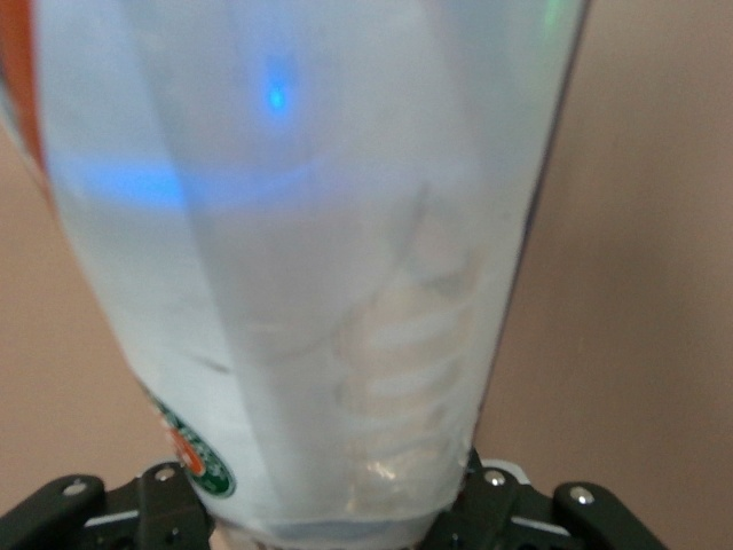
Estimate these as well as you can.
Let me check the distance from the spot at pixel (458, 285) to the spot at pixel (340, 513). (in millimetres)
roughly 140 mm
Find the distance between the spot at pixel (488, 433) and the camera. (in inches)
roughly 10.1 in
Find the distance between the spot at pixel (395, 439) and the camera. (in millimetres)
roughly 84 mm
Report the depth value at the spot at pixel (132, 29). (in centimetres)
roughly 8.8 cm
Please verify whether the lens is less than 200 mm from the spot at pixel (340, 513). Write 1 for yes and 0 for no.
1
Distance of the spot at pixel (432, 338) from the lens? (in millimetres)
roughly 103 mm
